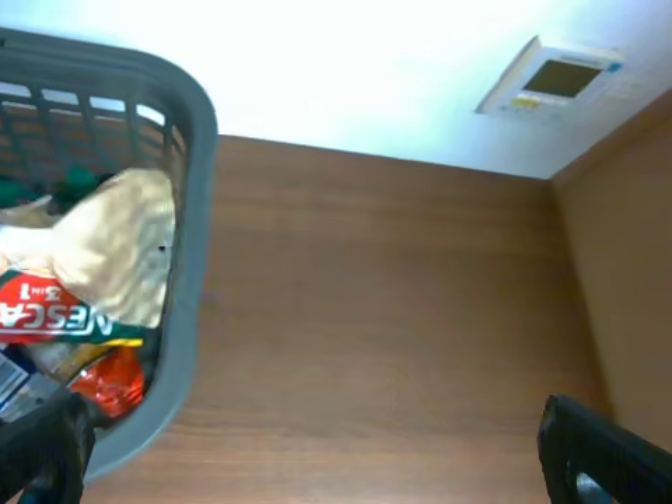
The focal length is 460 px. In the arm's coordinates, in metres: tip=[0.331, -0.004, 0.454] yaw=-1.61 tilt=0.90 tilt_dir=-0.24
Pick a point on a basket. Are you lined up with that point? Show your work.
Basket: pixel (20, 102)
Spot straight below the gripper: (214, 458)
Offset right in the image ≈ -0.198 m
Offset up in the image ≈ 0.264 m
Image right, in the arm's axes = (cos(yaw), sin(yaw)) = (cos(-1.61), sin(-1.61)) = (-0.039, -0.999)
Image up, in the arm's axes = (-sin(yaw), cos(yaw)) = (0.999, -0.039)
Move = offset right * image right + offset up * image up = -0.198 * (-0.039, -0.999) + 0.264 * (0.999, -0.039) = (0.271, 0.188) m
Target = tip + move = (0.331, -0.004) + (0.271, 0.188) = (0.602, 0.184) m
Distance to move = sqrt(0.271^2 + 0.188^2) = 0.330 m
Lined up (within 0.02 m)? 0.330 >= 0.02, so no
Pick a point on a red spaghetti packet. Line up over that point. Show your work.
Red spaghetti packet: pixel (107, 382)
Spot straight below the gripper: (214, 458)
Offset right in the image ≈ -0.112 m
Offset up in the image ≈ 0.065 m
Image right, in the arm's axes = (cos(yaw), sin(yaw)) = (cos(-1.61), sin(-1.61)) = (-0.039, -0.999)
Image up, in the arm's axes = (-sin(yaw), cos(yaw)) = (0.999, -0.039)
Move = offset right * image right + offset up * image up = -0.112 * (-0.039, -0.999) + 0.065 * (0.999, -0.039) = (0.069, 0.109) m
Target = tip + move = (0.331, -0.004) + (0.069, 0.109) = (0.400, 0.105) m
Distance to move = sqrt(0.069^2 + 0.109^2) = 0.129 m
Lined up to begin with (within 0.02 m)? 0.129 >= 0.02, so no
